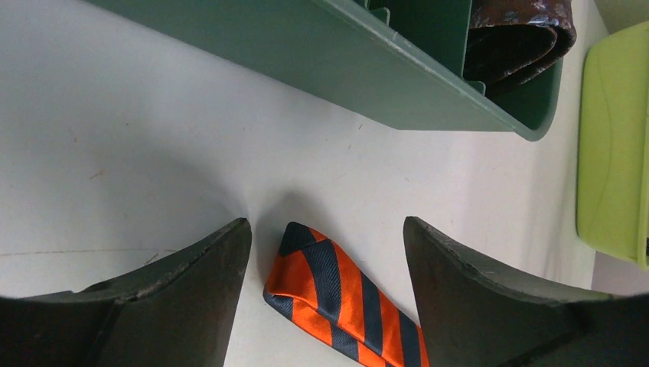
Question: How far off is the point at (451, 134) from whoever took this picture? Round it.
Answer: ~26 cm

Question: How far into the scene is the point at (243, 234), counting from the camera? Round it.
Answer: ~15 cm

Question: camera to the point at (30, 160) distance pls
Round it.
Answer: ~10 cm

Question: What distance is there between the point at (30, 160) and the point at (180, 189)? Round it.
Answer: ~5 cm

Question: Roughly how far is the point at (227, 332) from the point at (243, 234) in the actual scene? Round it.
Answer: ~4 cm

